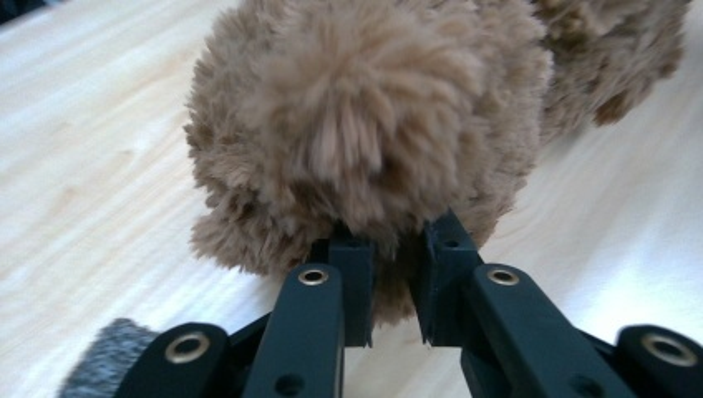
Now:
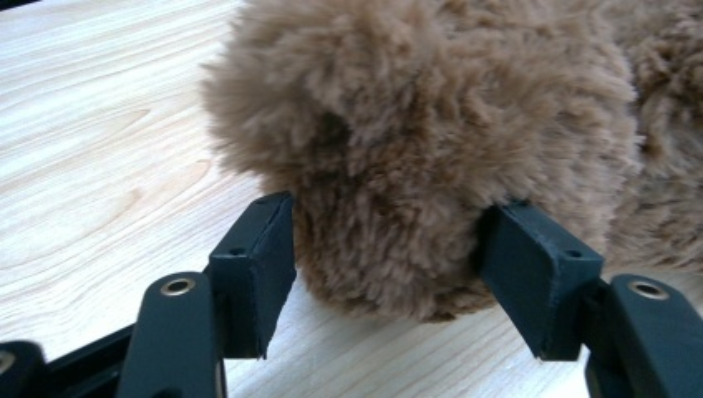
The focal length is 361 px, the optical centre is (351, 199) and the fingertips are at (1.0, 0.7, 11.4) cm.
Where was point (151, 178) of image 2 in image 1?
[83, 175]
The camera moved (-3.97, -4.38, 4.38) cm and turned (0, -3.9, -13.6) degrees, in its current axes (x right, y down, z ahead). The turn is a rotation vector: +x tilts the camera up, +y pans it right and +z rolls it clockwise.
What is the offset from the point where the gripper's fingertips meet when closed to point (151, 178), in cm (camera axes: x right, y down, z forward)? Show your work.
Same point in image 1: (83, 175)
Lens distortion: small
Corrected for the turn = (83, 175) rotated by (0, 3.9, 13.6) degrees = (131, 119)
Disparity in y = 119 − 178 = -59 px
Pixels from centre = 119 − 199 = -80 px
Depth = (focal length × move down − pixels from centre × move ahead) / disparity = (361 × (-4.38) − (-80) × 4.38) / (-59) = (-1581.18 − (-350.4)) / (-59) = -1230.78 / (-59) = 20.9 cm
Right of the camera = (x − centre x) × depth / focal length = (151 − 351) × 20.9 / 361 = -11.6 cm
Down from the camera = (y − centre y) × depth / focal length = (178 − 199) × 20.9 / 361 = -1.2 cm
Offset = (right, down, depth) − fingertips = (-11.6, -1.2, 20.9) − (1.0, 0.7, 11.4) = (-12.6, -1.9, 9.5) cm
Would the fingertips close on that exact spot? no
